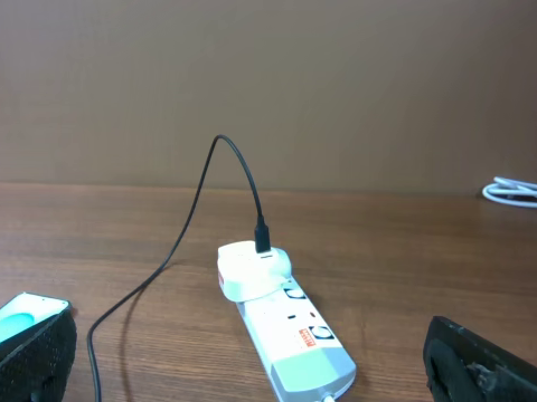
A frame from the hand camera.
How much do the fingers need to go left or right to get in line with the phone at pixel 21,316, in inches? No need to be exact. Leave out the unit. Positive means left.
9
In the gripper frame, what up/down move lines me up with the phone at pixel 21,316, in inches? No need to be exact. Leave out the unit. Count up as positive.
-7
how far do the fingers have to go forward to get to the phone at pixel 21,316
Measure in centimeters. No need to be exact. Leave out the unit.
20
